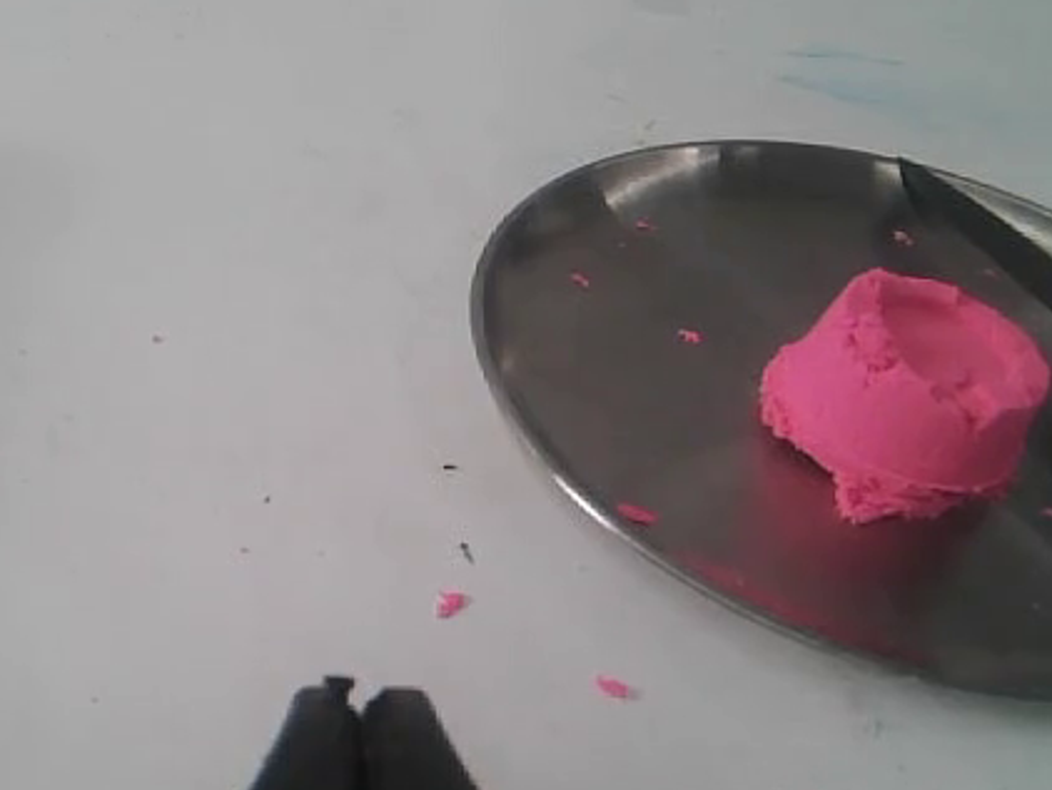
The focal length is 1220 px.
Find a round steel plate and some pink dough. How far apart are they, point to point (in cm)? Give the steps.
Round steel plate: pixel (624, 332), depth ≈ 40.0 cm
Pink dough: pixel (911, 390), depth ≈ 32.9 cm
Gap across the image ≈ 6.4 cm
Depth gap = 40.0 - 32.9 = 7.1 cm
Total distance = √(gap across the image² + depth gap²) = √(6.4² + 7.1²) = 9.6 cm
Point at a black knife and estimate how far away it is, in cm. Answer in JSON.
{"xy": [1048, 270], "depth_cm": 44.6}
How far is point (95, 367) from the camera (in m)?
0.365
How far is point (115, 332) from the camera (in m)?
0.378
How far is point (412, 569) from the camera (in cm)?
31.3
